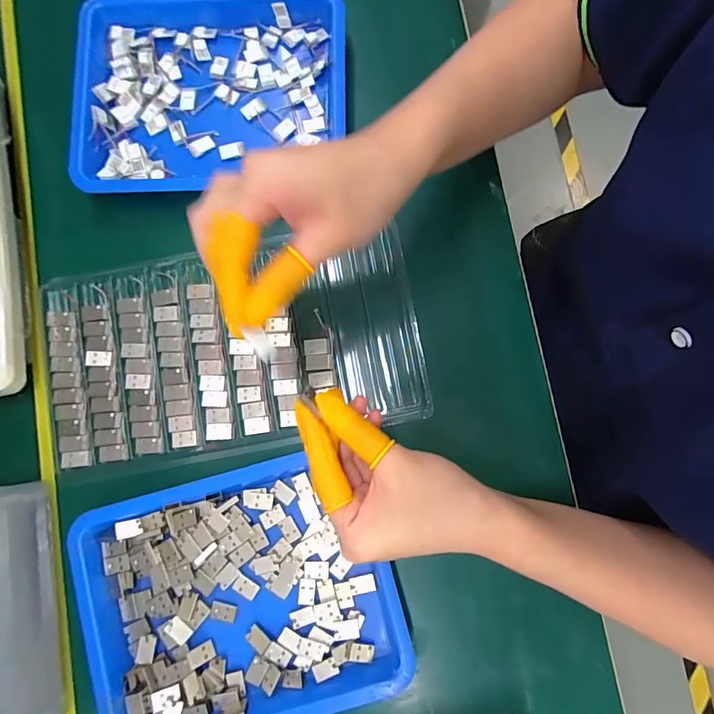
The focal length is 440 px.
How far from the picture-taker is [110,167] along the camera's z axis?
37.5 centimetres

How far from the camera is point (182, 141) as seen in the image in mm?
382

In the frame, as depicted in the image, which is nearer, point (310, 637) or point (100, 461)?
point (310, 637)

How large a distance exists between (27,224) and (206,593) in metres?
0.324

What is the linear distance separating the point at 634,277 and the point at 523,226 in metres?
1.013

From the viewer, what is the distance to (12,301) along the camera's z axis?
348 mm

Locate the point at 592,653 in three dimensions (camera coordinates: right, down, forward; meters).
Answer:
(0.172, 0.216, 0.304)

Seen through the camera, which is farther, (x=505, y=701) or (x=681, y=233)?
(x=505, y=701)

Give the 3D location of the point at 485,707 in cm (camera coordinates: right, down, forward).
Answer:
(9.3, 25.3, 30.3)

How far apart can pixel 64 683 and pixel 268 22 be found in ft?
1.781

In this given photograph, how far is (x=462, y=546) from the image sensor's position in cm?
23.2

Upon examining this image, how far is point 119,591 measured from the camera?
1.064 feet

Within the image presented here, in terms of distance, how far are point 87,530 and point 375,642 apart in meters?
0.221

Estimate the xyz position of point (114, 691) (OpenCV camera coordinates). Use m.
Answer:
(-0.167, 0.232, 0.305)

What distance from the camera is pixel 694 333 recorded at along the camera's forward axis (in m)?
0.199

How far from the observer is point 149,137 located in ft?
1.259

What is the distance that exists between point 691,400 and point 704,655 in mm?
183

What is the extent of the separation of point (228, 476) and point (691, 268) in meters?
0.304

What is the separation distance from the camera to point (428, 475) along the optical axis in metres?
0.231

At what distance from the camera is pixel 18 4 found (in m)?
0.471

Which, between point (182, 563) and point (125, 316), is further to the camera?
point (125, 316)
